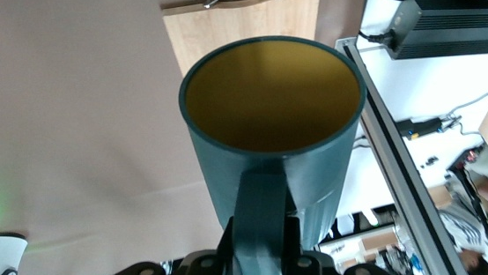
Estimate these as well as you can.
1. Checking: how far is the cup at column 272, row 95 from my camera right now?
8 inches.
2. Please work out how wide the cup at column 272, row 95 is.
3 inches wide.
